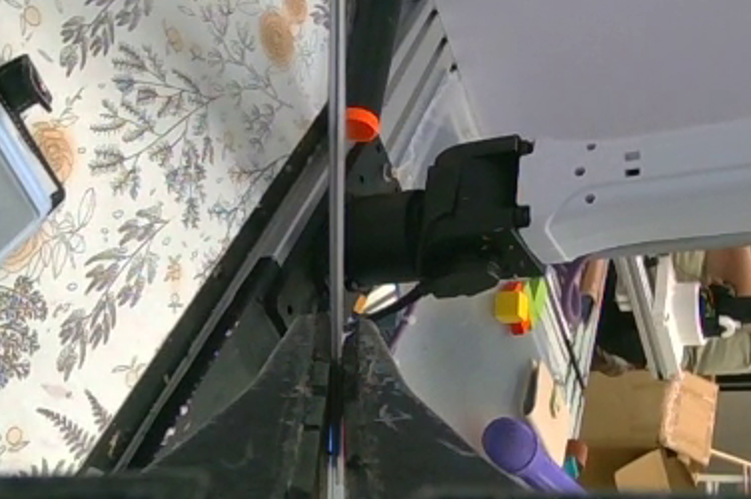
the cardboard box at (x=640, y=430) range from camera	319.6cm
